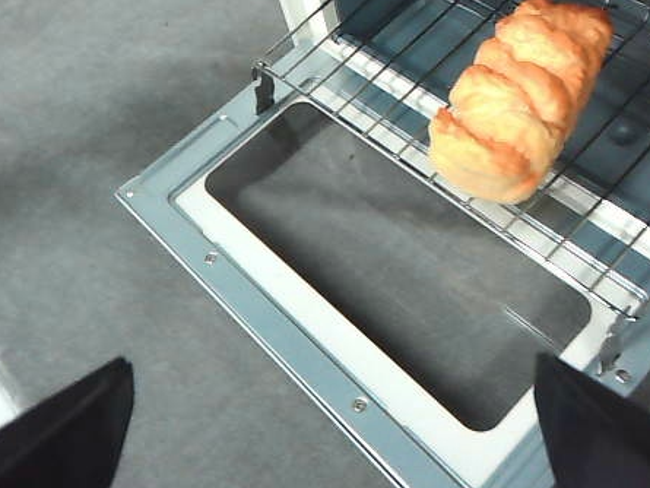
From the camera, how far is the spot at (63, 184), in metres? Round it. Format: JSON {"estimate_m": 0.48}
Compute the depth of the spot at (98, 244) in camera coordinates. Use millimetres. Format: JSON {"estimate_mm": 449}
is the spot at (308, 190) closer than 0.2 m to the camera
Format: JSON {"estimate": false}
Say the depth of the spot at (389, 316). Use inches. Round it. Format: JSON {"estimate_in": 15}
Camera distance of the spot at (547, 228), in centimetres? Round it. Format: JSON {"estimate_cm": 35}
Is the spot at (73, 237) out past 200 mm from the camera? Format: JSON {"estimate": true}
